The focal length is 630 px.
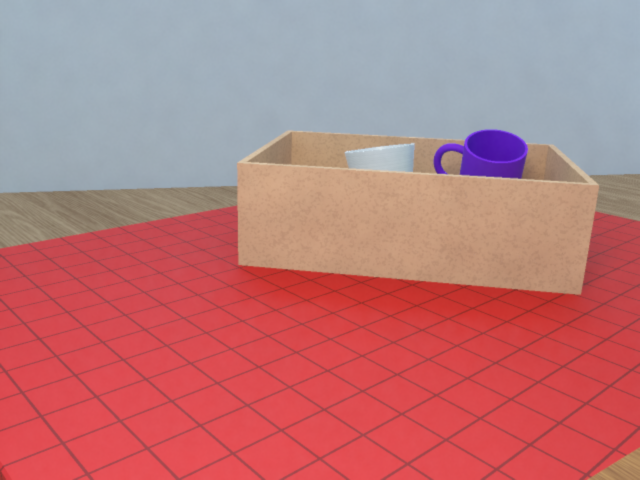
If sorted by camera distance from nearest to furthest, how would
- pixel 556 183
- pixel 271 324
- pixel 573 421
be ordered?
pixel 573 421 → pixel 271 324 → pixel 556 183

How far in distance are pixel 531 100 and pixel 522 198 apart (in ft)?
12.165

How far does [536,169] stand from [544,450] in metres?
0.553

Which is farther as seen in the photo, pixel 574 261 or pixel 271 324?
pixel 574 261

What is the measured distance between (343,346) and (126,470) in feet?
0.720

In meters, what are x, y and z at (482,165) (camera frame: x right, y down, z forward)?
(0.196, -0.090, 0.763)

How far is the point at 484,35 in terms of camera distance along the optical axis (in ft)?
12.681

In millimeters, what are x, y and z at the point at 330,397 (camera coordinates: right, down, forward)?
(8, 118, 473)

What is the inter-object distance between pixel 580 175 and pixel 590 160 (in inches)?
157.07

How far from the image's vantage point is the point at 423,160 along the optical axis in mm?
915

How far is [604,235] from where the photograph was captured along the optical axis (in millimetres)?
891

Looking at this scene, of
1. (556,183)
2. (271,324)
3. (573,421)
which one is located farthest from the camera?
(556,183)

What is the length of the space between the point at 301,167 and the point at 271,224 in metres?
0.075

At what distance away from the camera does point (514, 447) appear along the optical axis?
0.421 metres

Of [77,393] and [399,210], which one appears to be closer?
[77,393]

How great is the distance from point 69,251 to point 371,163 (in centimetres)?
37.7

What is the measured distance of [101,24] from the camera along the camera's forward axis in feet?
10.901

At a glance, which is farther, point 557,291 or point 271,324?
point 557,291

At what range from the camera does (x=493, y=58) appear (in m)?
3.926

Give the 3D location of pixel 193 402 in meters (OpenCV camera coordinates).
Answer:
(-0.092, 0.118, 0.461)

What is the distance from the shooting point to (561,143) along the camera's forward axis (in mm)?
4231

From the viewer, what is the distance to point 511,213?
66.6cm

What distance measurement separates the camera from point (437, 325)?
23.49 inches
